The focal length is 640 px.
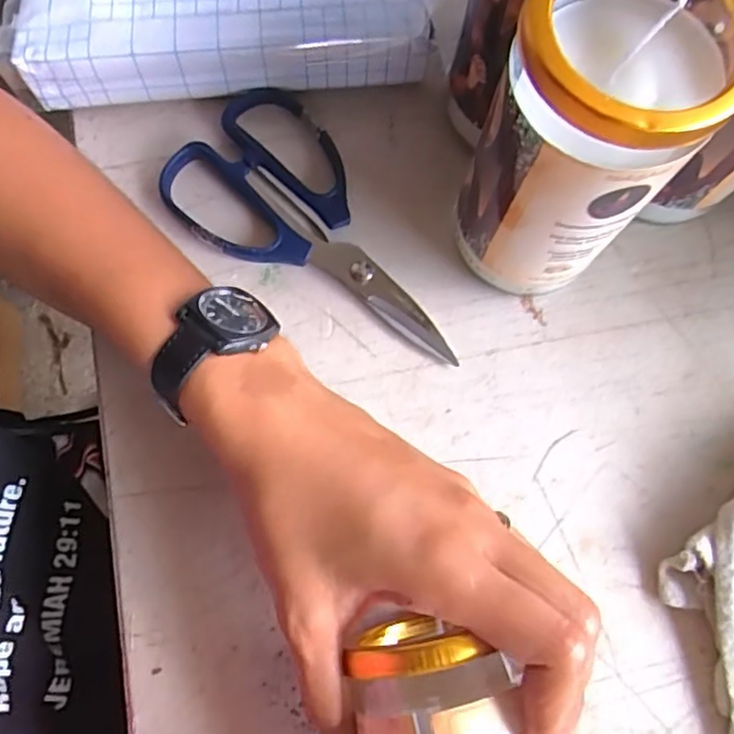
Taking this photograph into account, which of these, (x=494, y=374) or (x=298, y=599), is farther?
(x=494, y=374)

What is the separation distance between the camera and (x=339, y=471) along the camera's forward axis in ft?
0.709

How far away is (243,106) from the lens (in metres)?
0.329

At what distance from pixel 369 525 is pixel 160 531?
11.7cm

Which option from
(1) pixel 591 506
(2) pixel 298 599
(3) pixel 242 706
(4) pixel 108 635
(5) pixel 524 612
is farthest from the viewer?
(4) pixel 108 635

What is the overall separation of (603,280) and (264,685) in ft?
0.778

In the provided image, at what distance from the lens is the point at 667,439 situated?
11.68 inches

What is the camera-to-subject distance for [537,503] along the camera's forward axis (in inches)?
11.44

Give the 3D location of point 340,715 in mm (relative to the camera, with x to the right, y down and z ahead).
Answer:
(-9, 118, 225)

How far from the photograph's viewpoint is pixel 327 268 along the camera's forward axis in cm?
30.6

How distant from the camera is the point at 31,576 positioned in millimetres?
315

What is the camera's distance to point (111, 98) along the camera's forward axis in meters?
0.317

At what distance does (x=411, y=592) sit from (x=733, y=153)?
0.694 feet

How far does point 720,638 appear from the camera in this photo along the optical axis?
10.51 inches

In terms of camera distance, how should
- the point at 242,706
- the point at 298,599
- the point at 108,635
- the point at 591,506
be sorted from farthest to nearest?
the point at 108,635, the point at 591,506, the point at 242,706, the point at 298,599

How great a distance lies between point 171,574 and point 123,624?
1.04 inches

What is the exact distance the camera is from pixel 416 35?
0.300 m

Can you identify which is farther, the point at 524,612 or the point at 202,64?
the point at 202,64

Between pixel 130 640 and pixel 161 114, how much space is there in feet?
0.826

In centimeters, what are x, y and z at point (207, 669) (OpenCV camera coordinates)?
(-6.4, 12.2, 26.4)

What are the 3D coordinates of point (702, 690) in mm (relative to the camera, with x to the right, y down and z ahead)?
(136, 131, 271)

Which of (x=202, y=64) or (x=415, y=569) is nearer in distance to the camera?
(x=415, y=569)

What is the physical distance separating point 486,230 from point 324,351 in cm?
9.3
